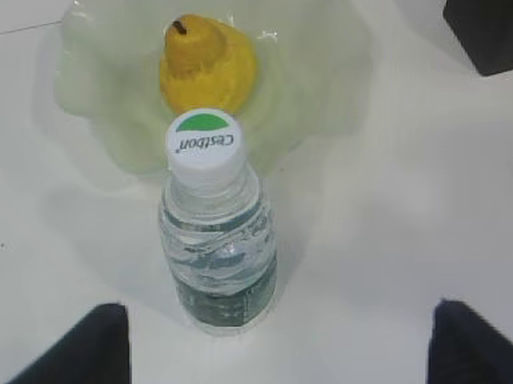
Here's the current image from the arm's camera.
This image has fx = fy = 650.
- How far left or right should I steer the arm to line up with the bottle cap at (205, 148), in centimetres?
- Maybe 2.8 centimetres to the left.
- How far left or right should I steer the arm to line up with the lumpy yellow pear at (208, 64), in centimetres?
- Maybe 4.3 centimetres to the left.
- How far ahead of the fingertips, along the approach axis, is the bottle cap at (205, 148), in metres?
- Approx. 0.145 metres.
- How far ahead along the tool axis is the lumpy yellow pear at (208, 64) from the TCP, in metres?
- Approximately 0.326 metres.
